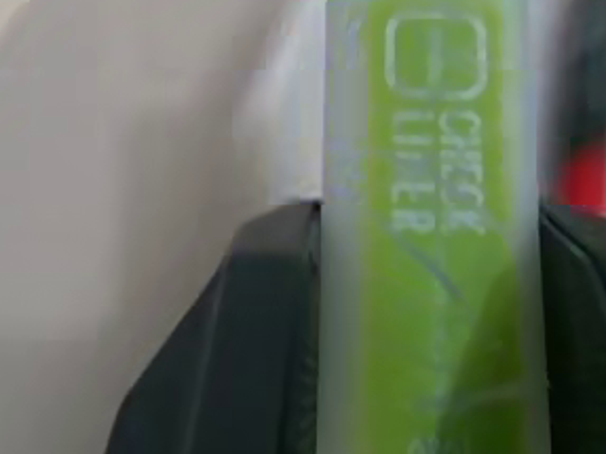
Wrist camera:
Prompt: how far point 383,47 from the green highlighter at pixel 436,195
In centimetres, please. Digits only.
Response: 1.7

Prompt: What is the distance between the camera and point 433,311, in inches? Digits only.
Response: 3.2

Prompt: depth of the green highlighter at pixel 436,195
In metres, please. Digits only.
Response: 0.083

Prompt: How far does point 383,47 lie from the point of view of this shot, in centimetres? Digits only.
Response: 8.8

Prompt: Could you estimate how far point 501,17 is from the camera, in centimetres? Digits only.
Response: 8.7

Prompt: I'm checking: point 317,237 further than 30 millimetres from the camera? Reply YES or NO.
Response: YES.

